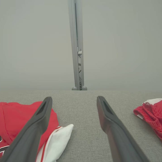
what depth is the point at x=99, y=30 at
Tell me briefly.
26.3 inches, roughly.
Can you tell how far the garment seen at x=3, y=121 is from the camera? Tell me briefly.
8.9 inches, roughly.
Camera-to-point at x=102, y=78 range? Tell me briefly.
Somewhere near 31.0 inches.
